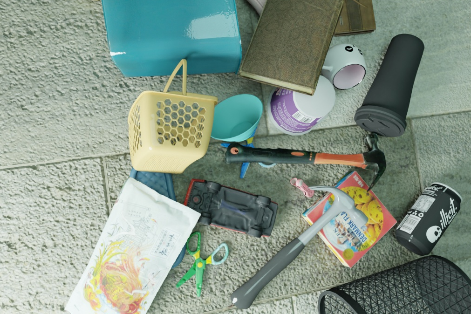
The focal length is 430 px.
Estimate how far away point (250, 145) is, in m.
0.87
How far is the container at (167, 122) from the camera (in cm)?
75.0
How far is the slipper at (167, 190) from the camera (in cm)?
80.1
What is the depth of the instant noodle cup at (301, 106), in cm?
85.1
